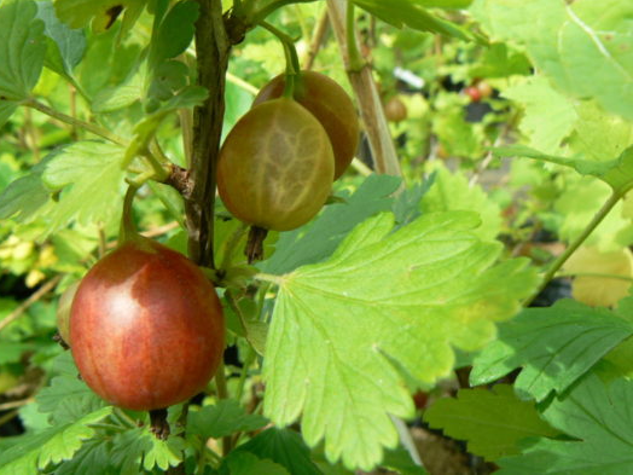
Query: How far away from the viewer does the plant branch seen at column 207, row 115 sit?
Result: 14.9 cm
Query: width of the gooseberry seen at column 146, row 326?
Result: 2.2 cm
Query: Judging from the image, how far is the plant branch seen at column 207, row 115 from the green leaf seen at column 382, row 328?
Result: 4.0 cm
